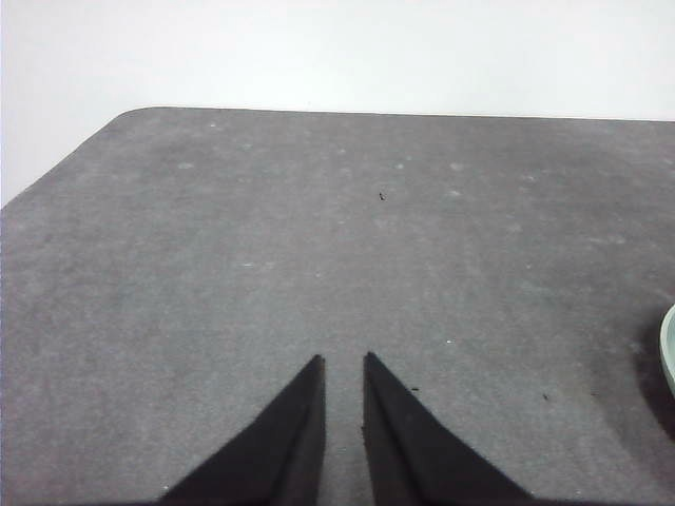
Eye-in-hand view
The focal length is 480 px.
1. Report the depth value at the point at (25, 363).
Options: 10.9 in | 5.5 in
10.9 in
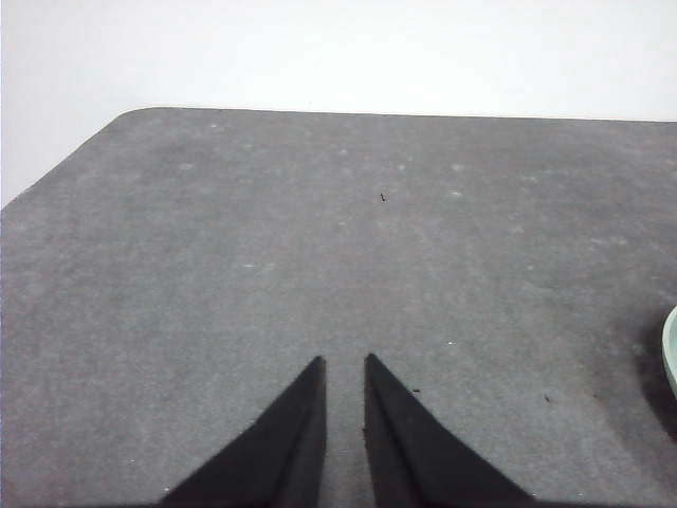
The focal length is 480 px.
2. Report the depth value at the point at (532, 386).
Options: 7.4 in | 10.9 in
10.9 in
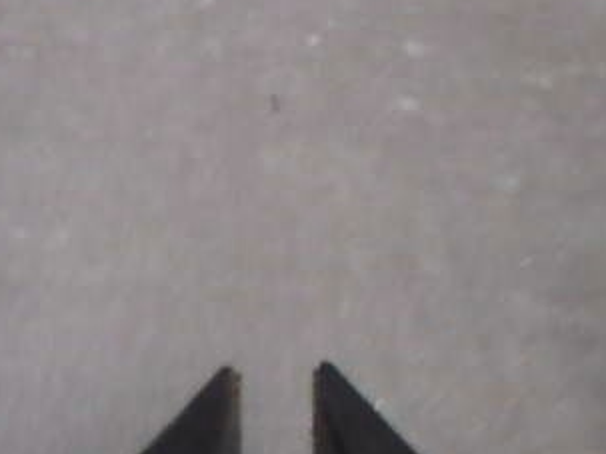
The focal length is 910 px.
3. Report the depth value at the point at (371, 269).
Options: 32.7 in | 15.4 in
15.4 in
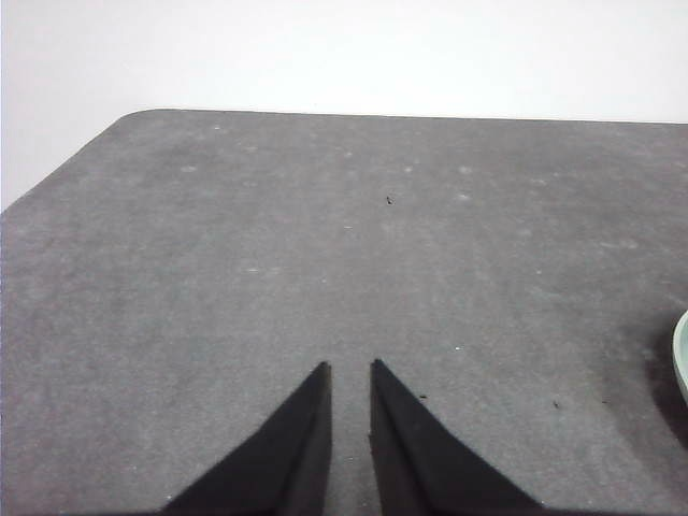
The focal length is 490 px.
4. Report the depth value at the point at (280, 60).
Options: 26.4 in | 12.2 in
26.4 in
